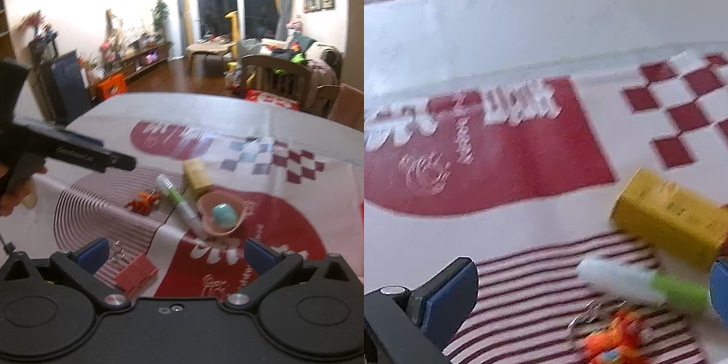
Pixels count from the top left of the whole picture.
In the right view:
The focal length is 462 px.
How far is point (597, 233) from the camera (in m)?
0.296
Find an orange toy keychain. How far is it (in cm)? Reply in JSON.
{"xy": [612, 345], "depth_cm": 22.7}
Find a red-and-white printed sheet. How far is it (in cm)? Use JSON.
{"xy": [476, 145], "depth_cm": 34.1}
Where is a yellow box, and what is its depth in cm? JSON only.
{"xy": [671, 216], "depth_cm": 27.4}
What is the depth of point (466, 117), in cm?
36.2
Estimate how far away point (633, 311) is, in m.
0.258
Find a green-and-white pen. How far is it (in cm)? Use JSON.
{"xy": [642, 281], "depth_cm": 25.4}
